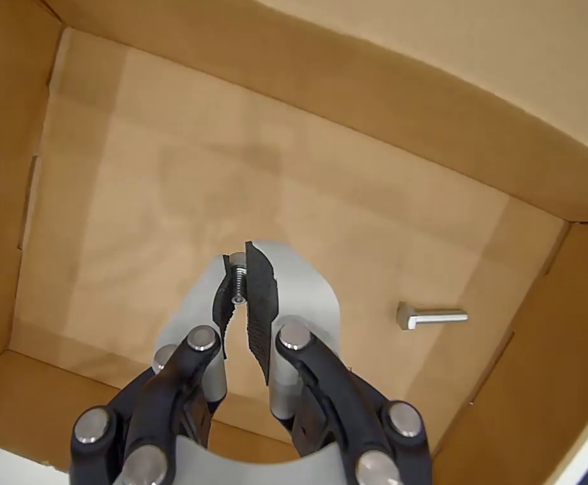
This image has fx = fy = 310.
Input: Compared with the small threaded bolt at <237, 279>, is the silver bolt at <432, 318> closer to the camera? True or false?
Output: false
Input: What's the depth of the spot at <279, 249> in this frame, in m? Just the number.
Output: 0.114
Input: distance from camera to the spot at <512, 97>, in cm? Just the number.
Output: 10.9
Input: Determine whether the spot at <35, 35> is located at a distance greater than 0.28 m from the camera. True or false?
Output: false
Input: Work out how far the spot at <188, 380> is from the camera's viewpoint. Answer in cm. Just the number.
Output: 7.3
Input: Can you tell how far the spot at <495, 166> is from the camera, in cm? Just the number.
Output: 15.6
